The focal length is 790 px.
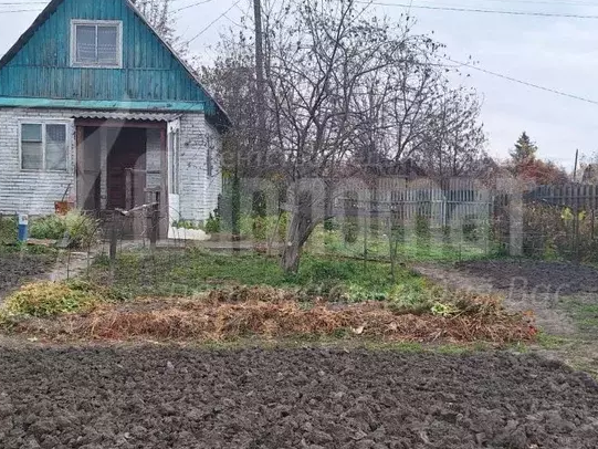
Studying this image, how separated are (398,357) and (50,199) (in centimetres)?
1260

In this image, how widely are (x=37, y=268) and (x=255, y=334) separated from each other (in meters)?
5.50

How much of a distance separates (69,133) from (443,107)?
8.01m

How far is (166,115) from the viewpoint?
1669cm

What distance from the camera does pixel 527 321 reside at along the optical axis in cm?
806

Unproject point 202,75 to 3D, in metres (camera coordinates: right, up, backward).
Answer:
(-2.71, 4.18, -22.01)

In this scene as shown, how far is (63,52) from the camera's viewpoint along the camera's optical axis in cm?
1705

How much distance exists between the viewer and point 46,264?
12023mm

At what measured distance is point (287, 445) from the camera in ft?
13.5

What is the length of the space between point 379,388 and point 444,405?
530 millimetres

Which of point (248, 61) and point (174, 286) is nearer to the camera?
point (174, 286)

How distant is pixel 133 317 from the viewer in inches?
290

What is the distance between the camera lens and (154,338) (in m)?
7.03

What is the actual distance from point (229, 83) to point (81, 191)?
163 inches

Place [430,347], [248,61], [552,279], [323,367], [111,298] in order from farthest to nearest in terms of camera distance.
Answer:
[248,61]
[552,279]
[111,298]
[430,347]
[323,367]

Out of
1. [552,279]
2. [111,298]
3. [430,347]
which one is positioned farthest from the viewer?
[552,279]

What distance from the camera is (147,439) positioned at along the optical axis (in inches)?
164

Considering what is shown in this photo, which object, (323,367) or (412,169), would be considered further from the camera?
(412,169)

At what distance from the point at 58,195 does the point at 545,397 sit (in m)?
13.8

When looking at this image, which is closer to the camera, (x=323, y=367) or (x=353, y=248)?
(x=323, y=367)

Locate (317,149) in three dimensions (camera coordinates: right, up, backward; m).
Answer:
(0.26, 1.05, -11.12)

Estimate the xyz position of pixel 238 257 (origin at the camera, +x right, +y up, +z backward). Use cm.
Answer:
(-103, -55, -1324)

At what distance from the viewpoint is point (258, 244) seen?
15.1m
